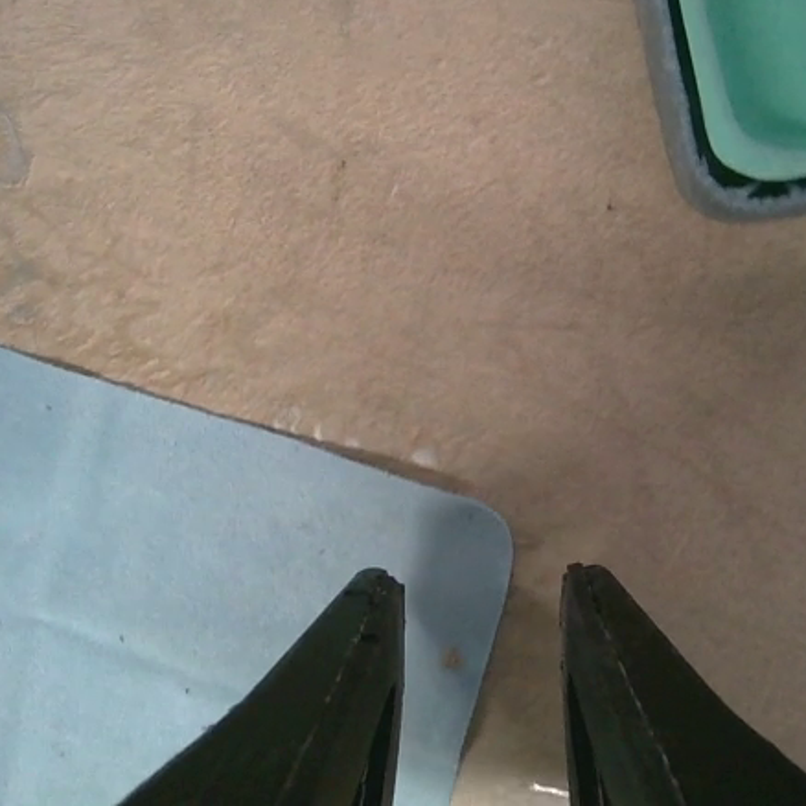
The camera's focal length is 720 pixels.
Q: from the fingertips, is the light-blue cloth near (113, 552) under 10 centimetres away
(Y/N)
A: Y.
